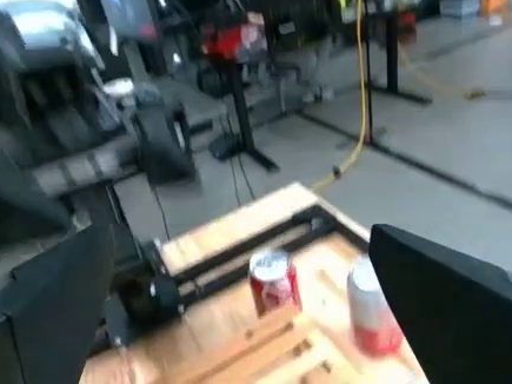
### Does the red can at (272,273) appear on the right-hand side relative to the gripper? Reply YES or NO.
YES

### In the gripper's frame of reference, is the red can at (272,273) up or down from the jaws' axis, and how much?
9.5 inches down

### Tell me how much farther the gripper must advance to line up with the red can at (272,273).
12.6 inches

